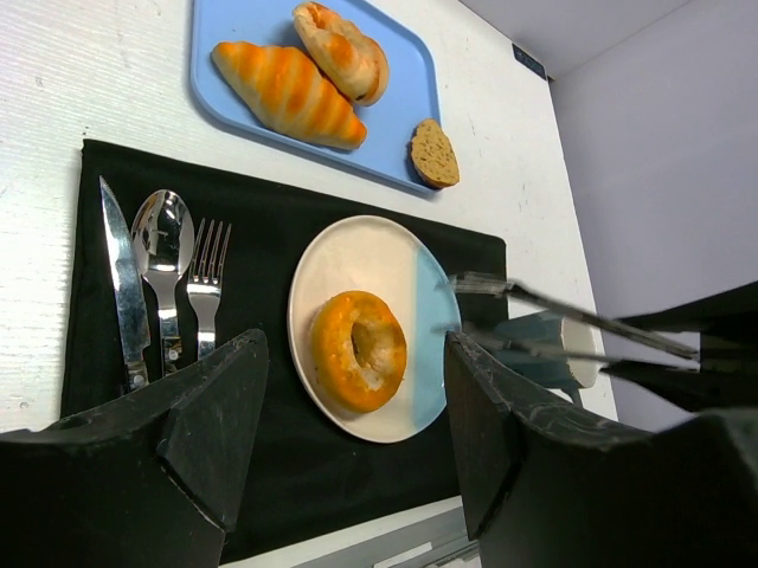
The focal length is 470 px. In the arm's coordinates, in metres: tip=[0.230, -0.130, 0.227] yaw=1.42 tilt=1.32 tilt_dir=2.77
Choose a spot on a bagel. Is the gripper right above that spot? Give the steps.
Bagel: at (357, 340)
Spot straight below the gripper: (144, 397)
Error right in the picture ~ 0.147 m
Error up in the picture ~ 0.057 m
Picture right, in the arm's axes = (cos(yaw), sin(yaw)) = (cos(1.42), sin(1.42)) = (0.150, 0.989)
Picture up, in the arm's axes = (-sin(yaw), cos(yaw)) = (-0.989, 0.150)
Move = error right * picture right + error up * picture up = 0.147 * (0.150, 0.989) + 0.057 * (-0.989, 0.150) = (-0.034, 0.154) m
Target = tip + move = (0.230, -0.130) + (-0.034, 0.154) = (0.196, 0.024) m
Length of the move = sqrt((-0.034)**2 + 0.154**2) = 0.158 m
Lined up (within 0.02 m)? 0.158 >= 0.02, so no
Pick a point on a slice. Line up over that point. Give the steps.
Slice: at (432, 154)
Spot straight below the gripper: (144, 397)
Error right in the picture ~ 0.256 m
Error up in the picture ~ 0.294 m
Picture right, in the arm's axes = (cos(yaw), sin(yaw)) = (cos(1.42), sin(1.42)) = (0.150, 0.989)
Picture up, in the arm's axes = (-sin(yaw), cos(yaw)) = (-0.989, 0.150)
Move = error right * picture right + error up * picture up = 0.256 * (0.150, 0.989) + 0.294 * (-0.989, 0.150) = (-0.252, 0.297) m
Target = tip + move = (0.230, -0.130) + (-0.252, 0.297) = (-0.022, 0.167) m
Length of the move = sqrt((-0.252)**2 + 0.297**2) = 0.390 m
Lined up before the move (within 0.02 m)? 0.390 >= 0.02, so no
